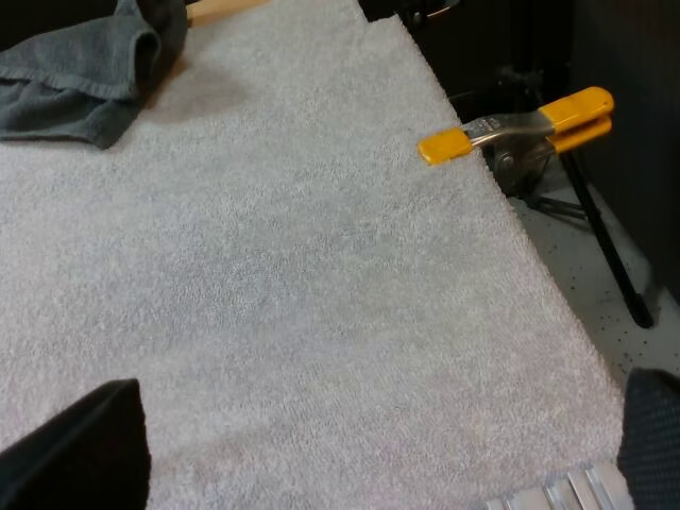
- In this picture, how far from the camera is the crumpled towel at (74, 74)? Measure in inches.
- 21.9 in.
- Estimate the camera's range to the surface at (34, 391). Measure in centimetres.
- 39.4 cm.
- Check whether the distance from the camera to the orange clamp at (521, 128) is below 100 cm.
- Yes.
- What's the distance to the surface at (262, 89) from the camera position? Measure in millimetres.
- 535 mm.
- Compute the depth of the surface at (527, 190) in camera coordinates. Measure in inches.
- 47.5 in.
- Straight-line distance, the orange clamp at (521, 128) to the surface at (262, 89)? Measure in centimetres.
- 21.1 cm.
